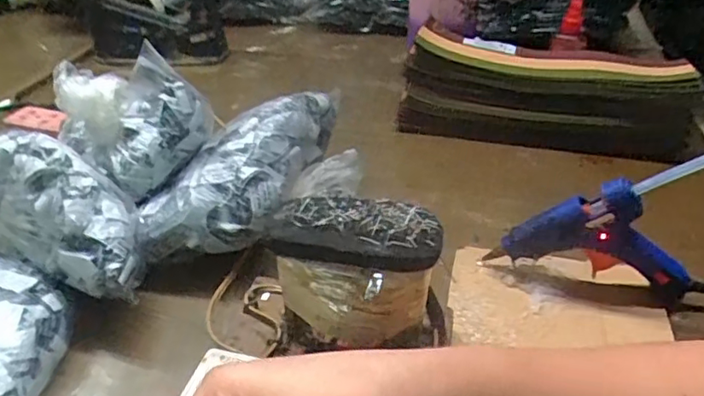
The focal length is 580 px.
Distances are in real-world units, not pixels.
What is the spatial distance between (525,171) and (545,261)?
202 mm

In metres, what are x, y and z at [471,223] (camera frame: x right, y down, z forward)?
(0.143, 0.030, 0.695)

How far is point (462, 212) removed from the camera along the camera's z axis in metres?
0.692

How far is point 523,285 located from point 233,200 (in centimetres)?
24.1

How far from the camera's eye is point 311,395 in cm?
22.3

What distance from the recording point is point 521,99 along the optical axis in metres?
0.642

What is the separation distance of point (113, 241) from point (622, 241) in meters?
0.375

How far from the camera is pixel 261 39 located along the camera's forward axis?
1.120m

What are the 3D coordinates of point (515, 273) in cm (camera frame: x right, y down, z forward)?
(13.4, 6.2, 47.4)

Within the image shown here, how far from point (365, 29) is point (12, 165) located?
695 millimetres

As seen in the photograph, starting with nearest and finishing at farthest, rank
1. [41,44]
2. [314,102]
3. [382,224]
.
[382,224]
[314,102]
[41,44]

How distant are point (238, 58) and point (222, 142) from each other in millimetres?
611

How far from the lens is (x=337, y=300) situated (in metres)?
0.339

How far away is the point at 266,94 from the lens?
3.659 ft

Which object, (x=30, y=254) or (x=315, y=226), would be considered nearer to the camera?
(x=315, y=226)

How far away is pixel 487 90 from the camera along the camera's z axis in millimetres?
651

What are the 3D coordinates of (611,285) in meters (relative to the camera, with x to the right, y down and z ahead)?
(0.206, 0.070, 0.464)

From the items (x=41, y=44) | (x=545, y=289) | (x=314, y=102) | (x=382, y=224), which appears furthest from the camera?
(x=41, y=44)

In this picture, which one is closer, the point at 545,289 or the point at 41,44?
the point at 545,289

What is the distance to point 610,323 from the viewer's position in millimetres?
435

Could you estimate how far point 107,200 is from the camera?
0.427 meters

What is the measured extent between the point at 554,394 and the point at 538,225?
20.7 cm

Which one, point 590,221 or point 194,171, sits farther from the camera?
point 194,171
